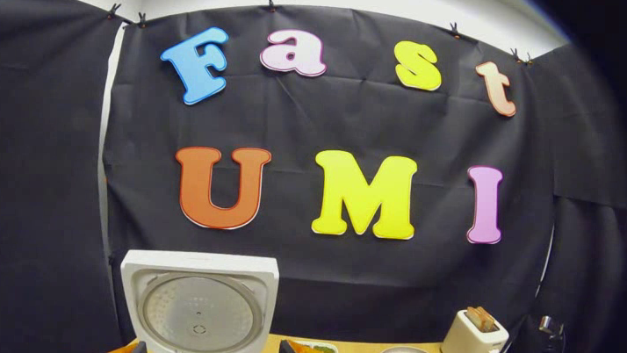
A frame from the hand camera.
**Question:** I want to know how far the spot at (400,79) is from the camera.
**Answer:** 90.7 centimetres.

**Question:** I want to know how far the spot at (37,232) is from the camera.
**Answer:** 51.3 centimetres.

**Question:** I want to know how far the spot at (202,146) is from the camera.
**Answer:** 87.2 centimetres.

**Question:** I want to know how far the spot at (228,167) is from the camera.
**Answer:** 87.0 centimetres.

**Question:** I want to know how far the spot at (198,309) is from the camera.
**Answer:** 34.2 centimetres.

